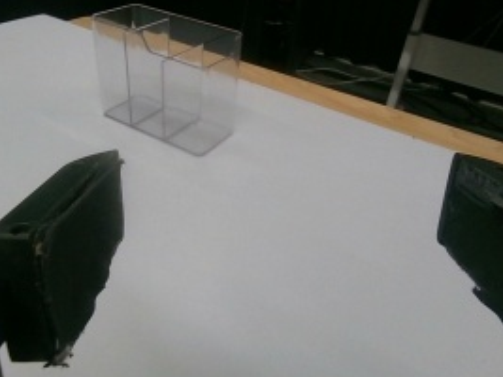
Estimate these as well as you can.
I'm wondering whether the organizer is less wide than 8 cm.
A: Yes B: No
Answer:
B: No
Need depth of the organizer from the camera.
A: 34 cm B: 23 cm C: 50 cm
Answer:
A: 34 cm
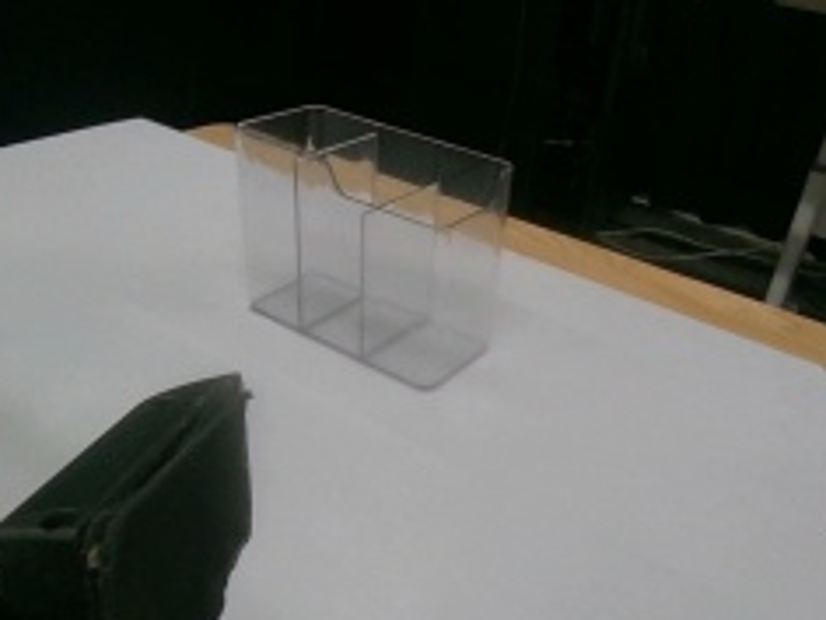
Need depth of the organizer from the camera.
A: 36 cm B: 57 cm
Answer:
A: 36 cm
